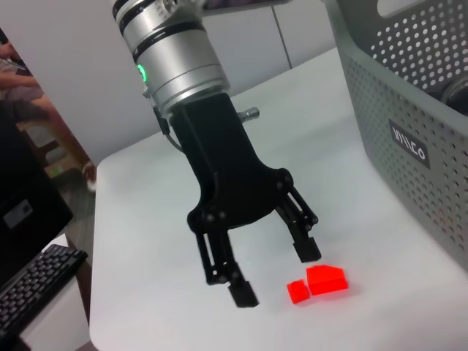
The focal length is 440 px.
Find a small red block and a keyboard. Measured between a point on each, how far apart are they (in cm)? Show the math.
Small red block: at (297, 290), depth ≈ 39.2 cm
Keyboard: at (55, 266), depth ≈ 90.9 cm
Offset across the image ≈ 43.1 cm
Depth offset = 90.9 - 39.2 = 51.7 cm
Distance = sqrt(offset across the image^2 + depth offset^2) = sqrt(43.1^2 + 51.7^2) = 67.3 cm
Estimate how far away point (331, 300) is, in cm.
38.3
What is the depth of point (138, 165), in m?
0.703
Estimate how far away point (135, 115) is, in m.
0.773
